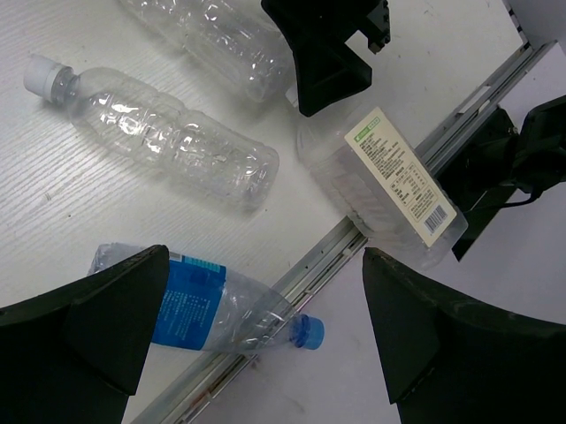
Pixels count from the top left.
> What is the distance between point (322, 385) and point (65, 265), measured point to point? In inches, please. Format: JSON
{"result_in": 11}
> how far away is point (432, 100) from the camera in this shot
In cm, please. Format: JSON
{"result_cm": 46}
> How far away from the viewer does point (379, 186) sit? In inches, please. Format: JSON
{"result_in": 13}
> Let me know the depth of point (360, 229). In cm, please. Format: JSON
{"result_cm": 41}
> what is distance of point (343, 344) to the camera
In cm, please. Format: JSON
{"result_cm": 40}
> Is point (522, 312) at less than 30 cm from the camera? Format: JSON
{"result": false}
